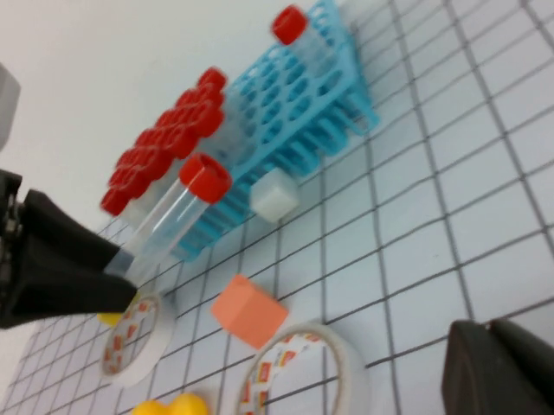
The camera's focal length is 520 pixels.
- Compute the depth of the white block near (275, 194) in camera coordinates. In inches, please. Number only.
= 16.9
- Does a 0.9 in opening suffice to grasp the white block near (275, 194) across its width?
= no
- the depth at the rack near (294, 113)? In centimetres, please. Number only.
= 43.9
